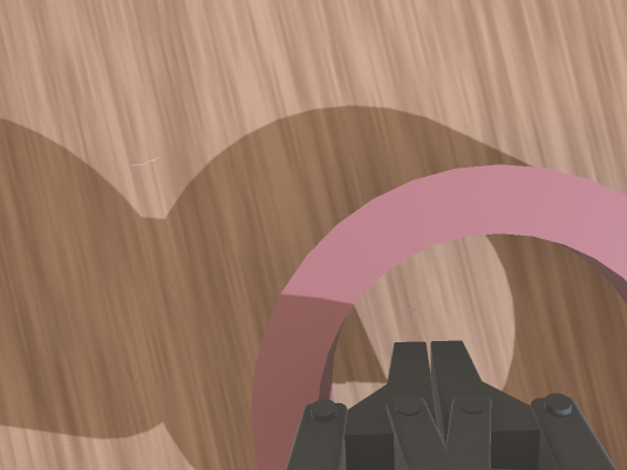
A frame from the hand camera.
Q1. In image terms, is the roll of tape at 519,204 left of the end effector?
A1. no

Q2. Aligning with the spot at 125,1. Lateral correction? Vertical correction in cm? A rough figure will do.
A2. left: 7 centimetres / up: 8 centimetres

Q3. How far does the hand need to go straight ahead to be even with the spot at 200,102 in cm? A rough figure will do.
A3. about 4 centimetres

